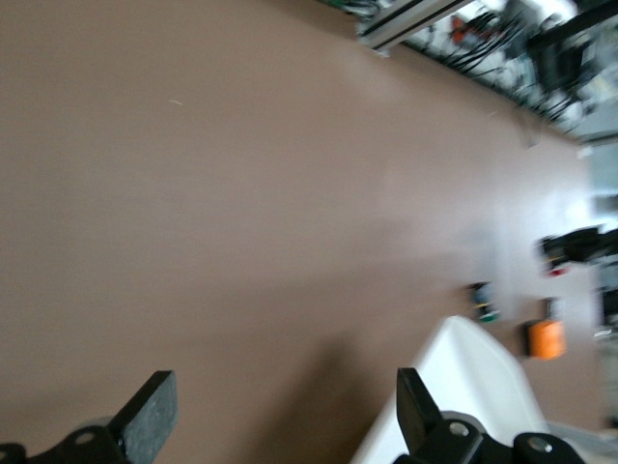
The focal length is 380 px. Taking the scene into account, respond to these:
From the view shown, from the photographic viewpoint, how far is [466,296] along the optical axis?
751 millimetres

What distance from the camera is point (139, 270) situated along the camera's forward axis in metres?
0.360

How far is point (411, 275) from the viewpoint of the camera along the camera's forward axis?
63.7cm

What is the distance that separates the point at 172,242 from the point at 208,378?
0.492ft

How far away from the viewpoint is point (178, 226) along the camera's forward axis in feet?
1.270

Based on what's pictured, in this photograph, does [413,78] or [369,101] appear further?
[413,78]

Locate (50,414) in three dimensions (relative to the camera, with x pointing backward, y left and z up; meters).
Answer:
(-0.309, 0.218, -0.148)

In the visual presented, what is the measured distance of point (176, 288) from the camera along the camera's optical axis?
382 millimetres

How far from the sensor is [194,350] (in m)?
0.390

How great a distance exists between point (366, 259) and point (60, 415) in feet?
1.332

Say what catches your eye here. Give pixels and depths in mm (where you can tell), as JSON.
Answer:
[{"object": "orange box", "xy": [547, 338], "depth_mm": 869}, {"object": "drawer", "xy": [463, 396]}, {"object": "green-capped button", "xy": [483, 301], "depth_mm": 763}]

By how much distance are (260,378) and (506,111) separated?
87.7cm

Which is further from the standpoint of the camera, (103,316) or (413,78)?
(413,78)

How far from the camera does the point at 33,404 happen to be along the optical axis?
0.991 feet

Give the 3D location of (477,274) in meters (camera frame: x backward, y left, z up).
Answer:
(-0.786, -0.349, -0.080)

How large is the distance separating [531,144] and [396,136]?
611 millimetres

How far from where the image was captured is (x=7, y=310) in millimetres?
295

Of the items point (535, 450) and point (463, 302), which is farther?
point (463, 302)
